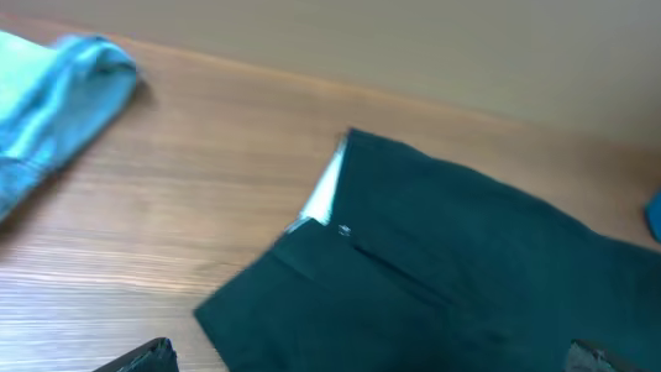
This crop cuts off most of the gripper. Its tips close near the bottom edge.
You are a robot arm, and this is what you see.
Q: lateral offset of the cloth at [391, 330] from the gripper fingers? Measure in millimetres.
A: It comes to 17 millimetres right.
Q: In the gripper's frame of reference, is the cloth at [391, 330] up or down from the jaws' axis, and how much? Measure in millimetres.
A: Move 199 millimetres down.
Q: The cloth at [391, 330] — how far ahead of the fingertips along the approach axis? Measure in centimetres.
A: About 23.0 centimetres, forward only.
